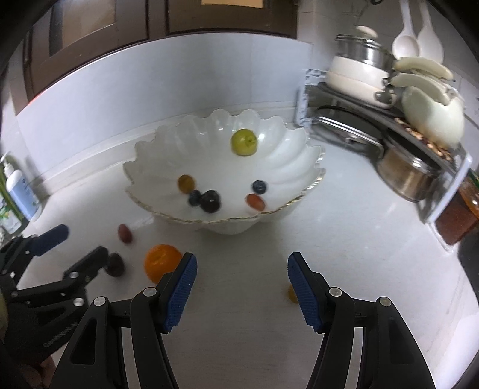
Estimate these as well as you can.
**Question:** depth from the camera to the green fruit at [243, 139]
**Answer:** 30.1 centimeters

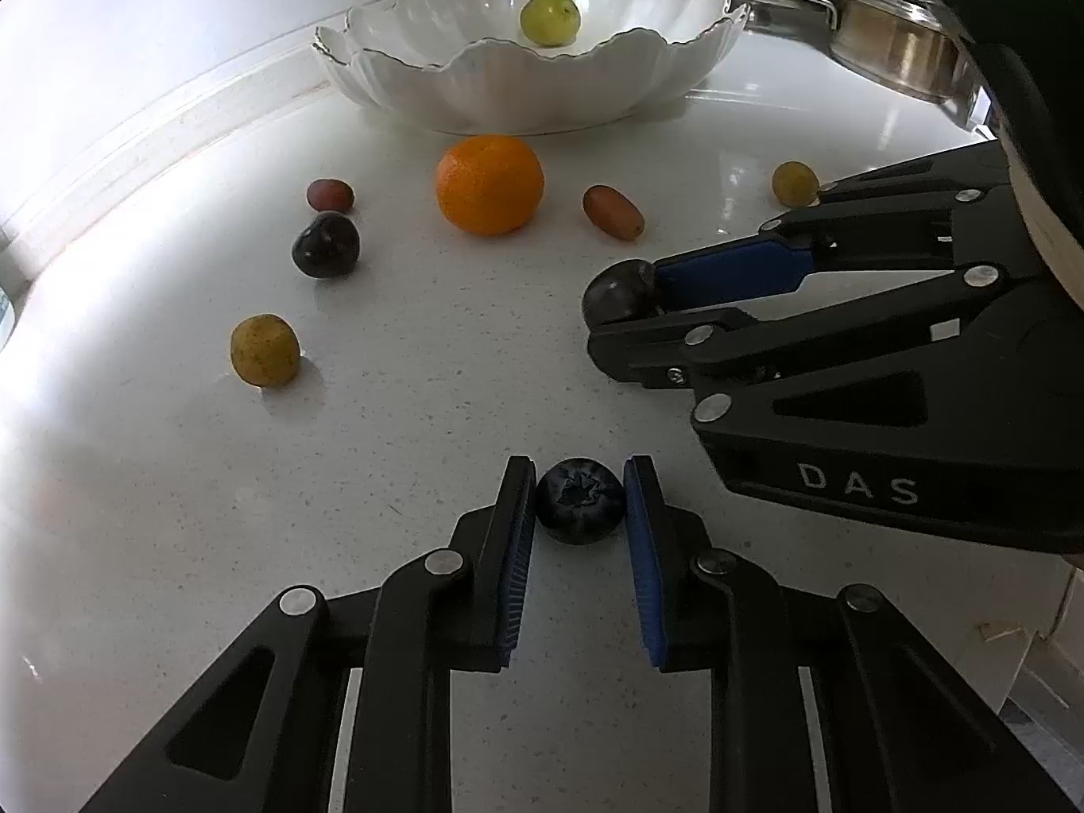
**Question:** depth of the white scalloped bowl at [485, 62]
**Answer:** 17.6 centimeters

